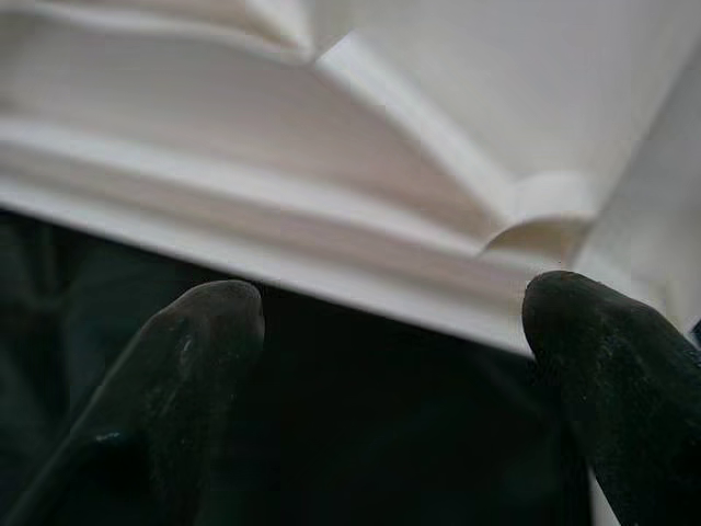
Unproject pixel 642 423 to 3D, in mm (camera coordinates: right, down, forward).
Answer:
(40, 23, 63)

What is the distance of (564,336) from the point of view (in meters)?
0.08

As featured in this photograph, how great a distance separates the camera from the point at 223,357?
0.252 ft

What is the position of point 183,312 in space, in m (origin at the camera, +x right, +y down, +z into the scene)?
(-0.029, 0.008, 0.073)

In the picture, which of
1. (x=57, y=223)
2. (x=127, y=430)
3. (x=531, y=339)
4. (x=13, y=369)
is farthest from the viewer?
(x=57, y=223)

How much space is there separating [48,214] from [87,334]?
10.2 cm

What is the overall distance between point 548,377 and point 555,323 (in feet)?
0.04

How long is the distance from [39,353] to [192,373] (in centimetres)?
19.9

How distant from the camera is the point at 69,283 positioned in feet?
0.81

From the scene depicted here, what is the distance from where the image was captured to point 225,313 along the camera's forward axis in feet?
0.26

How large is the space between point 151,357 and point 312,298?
0.17 m

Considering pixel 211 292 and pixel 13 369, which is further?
pixel 13 369

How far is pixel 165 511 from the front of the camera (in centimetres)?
6.0

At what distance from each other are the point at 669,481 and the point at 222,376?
68mm

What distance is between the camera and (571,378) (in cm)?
8.1

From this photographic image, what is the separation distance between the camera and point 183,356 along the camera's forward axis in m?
0.06

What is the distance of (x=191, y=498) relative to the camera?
6.6 cm

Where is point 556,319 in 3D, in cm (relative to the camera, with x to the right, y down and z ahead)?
(3.8, 1.1, 8.5)

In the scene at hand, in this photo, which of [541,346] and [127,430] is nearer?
[127,430]

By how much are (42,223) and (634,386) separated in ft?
1.08

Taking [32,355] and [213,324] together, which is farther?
[32,355]

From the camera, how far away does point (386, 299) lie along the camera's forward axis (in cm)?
23.3

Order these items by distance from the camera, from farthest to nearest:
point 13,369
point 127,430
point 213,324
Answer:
point 13,369 → point 213,324 → point 127,430
